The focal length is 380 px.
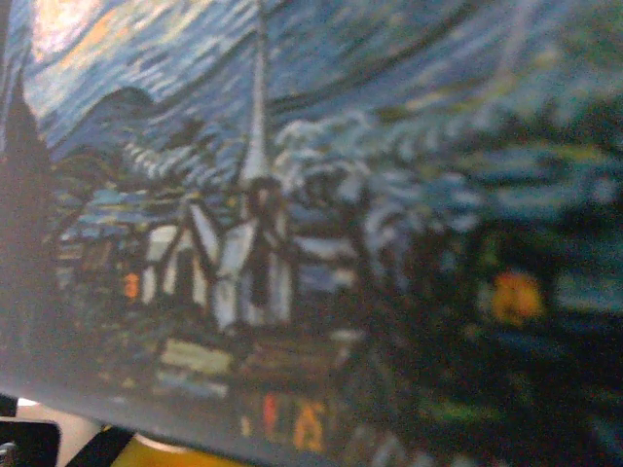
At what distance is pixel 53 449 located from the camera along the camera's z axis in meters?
0.146

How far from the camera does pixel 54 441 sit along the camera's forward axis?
0.147 m

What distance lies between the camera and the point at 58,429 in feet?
0.495
